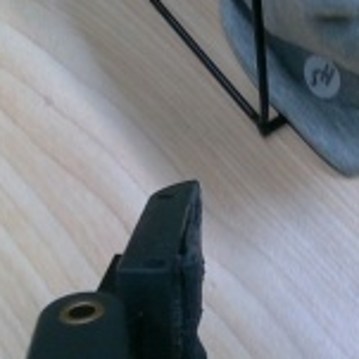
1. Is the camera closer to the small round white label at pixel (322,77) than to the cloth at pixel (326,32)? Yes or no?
no
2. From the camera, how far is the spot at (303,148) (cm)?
20.2
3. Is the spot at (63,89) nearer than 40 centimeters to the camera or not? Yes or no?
yes
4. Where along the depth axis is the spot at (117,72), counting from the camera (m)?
0.210
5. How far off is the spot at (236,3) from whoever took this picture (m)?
0.221
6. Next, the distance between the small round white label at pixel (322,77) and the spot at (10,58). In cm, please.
12.1
